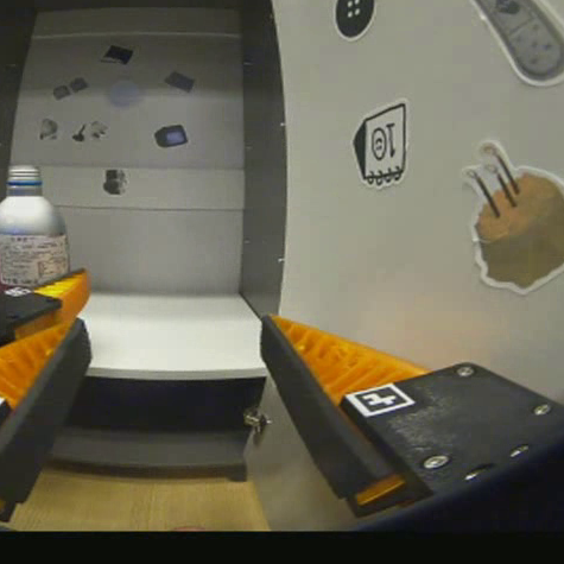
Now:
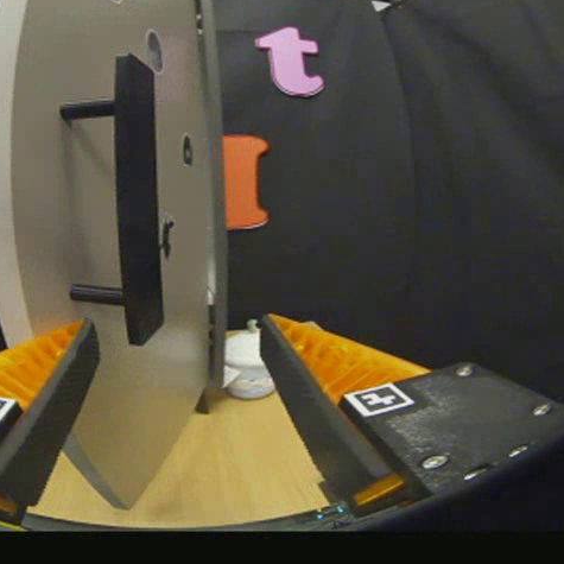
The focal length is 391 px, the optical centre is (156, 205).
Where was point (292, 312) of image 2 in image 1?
hidden
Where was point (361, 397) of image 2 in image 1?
on the gripper
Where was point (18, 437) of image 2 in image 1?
on the gripper
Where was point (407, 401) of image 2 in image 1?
on the gripper
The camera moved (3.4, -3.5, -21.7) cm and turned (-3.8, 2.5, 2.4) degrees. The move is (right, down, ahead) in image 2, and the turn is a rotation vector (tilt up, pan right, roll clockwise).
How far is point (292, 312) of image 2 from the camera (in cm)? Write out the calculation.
Same point in image 1: hidden, so can't triangulate
Depth by eye ≈ 104.5 cm
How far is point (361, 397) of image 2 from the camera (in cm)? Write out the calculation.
Same point in image 1: it moves with the camera, so can't triangulate
Depth by eye ≈ 7.1 cm
